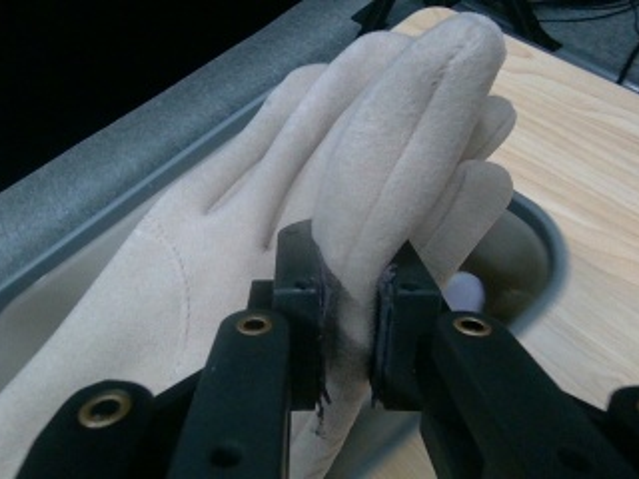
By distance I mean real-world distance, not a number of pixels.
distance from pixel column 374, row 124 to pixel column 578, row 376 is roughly 231 mm
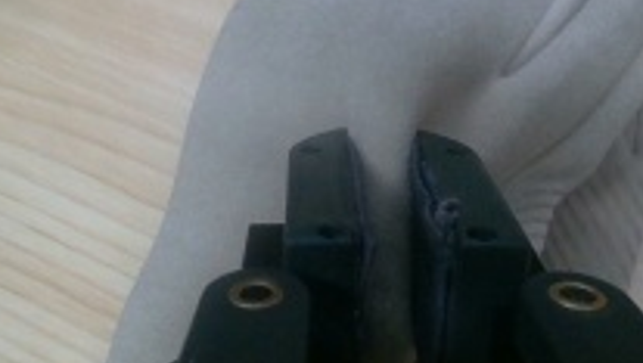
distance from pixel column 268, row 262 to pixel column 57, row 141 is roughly 132 mm
